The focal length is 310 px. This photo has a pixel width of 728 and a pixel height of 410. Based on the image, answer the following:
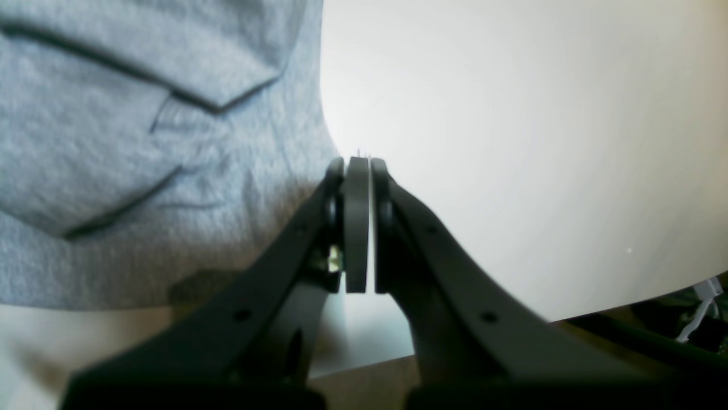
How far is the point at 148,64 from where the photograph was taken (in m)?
0.132

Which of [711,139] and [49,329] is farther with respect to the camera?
[711,139]

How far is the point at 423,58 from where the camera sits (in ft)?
0.633

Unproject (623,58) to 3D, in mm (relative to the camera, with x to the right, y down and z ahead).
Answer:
(233, -131, 277)

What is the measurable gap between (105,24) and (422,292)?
0.162m

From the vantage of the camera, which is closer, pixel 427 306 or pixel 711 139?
pixel 427 306

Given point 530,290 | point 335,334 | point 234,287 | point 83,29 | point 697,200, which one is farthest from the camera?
point 697,200

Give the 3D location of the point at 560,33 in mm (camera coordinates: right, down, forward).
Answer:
(153, -134, 242)

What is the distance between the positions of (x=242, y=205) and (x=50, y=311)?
8.6 cm

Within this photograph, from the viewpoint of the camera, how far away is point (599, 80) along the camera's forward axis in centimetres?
26.4

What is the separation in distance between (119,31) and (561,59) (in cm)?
28.5

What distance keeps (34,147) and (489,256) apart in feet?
0.814

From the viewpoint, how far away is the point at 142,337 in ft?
0.457

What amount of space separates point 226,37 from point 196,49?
0.050 feet

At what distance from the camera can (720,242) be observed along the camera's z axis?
36.9cm

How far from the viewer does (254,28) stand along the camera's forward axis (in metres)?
0.152

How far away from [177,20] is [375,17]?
0.102 m

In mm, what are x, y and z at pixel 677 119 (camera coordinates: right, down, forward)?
(325, -89, 318)

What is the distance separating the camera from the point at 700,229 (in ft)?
1.141

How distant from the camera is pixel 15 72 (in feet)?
0.387

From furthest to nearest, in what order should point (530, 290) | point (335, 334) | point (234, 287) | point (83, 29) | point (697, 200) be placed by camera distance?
point (697, 200) → point (530, 290) → point (335, 334) → point (83, 29) → point (234, 287)

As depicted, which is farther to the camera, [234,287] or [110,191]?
[110,191]

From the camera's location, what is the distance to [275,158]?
15.8 cm
